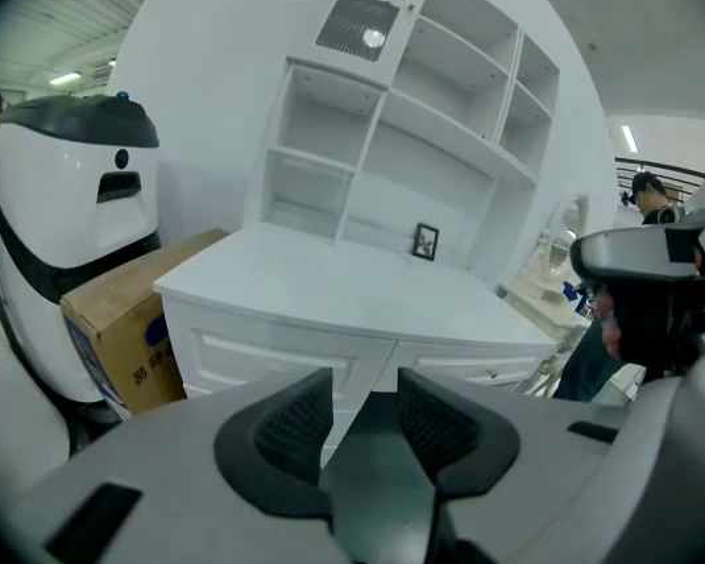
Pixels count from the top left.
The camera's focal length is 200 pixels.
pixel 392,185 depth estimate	801 mm
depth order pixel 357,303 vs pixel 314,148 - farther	pixel 314,148
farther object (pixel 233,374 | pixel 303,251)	pixel 303,251
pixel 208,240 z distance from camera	623 mm
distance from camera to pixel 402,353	354 mm
